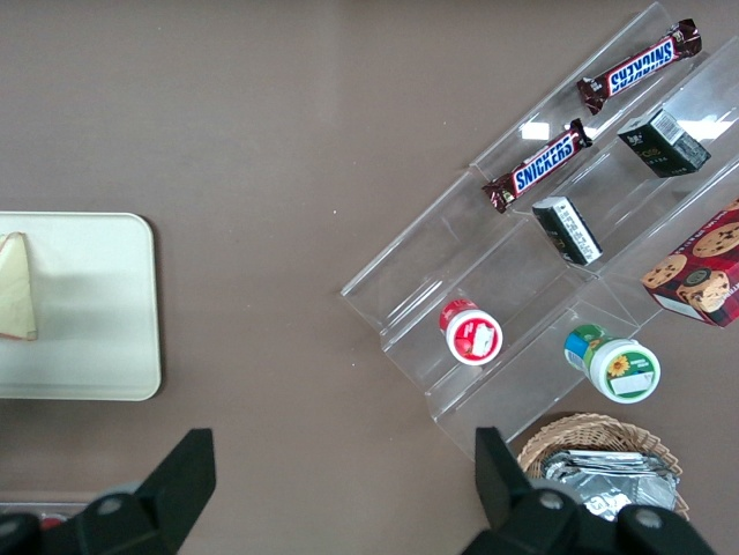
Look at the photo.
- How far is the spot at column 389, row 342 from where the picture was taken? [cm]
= 59.6
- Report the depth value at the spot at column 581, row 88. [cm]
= 53.4
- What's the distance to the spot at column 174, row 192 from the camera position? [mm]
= 599
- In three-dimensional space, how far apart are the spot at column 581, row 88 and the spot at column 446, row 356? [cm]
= 35.9
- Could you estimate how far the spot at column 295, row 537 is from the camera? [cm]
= 66.7
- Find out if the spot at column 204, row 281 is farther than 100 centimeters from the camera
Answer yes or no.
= No.
